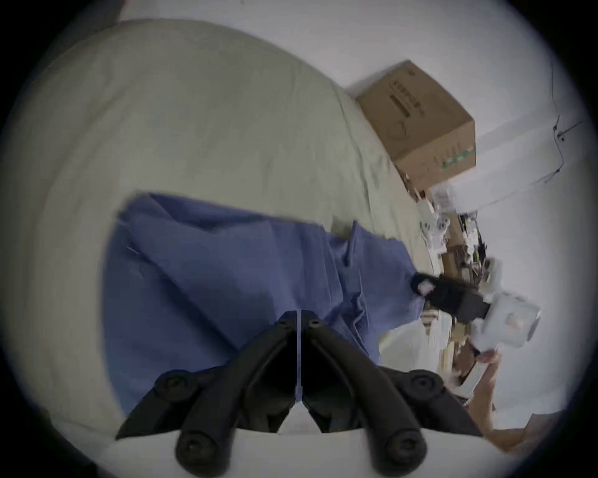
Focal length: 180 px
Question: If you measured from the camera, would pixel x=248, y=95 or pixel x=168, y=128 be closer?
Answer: pixel x=168, y=128

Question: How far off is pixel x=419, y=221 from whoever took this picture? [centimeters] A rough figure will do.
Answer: 65 cm

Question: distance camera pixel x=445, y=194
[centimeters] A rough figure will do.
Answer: 109 cm

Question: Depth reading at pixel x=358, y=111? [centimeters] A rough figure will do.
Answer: 65 cm

